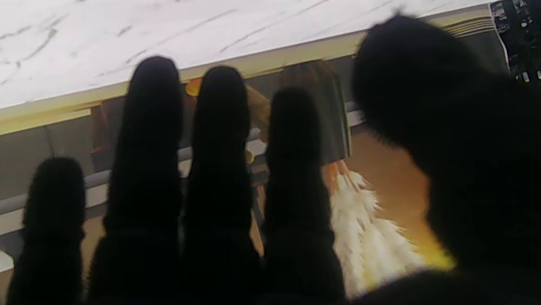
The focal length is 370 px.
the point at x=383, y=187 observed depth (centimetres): 74.7
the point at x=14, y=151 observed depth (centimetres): 48.4
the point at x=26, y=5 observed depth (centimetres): 15.6
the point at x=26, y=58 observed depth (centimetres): 21.3
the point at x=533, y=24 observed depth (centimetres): 262.6
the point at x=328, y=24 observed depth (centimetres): 34.0
